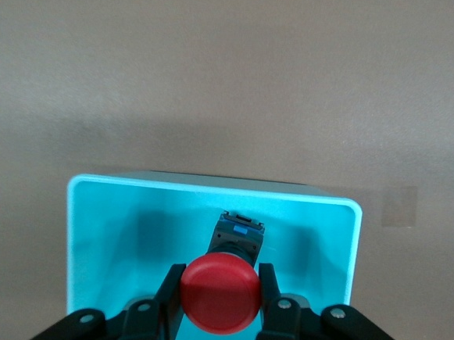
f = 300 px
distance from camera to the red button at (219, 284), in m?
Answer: 0.136 meters
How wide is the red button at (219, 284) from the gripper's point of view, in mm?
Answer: 36 millimeters
